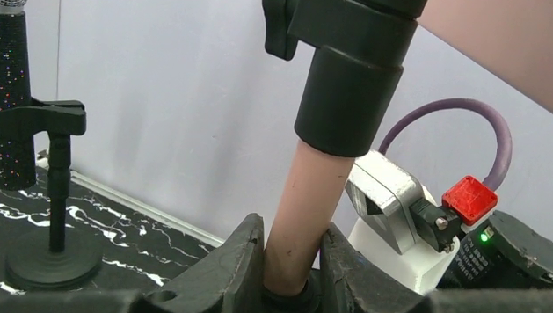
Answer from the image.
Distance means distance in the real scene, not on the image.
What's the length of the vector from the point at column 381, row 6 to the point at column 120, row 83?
approximately 618 mm

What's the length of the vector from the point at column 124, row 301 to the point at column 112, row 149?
approximately 712 mm

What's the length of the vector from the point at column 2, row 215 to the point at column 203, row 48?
approximately 373 mm

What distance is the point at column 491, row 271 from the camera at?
approximately 204 mm

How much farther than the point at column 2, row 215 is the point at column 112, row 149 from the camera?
approximately 141 mm

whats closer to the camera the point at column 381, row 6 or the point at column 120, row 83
the point at column 381, row 6

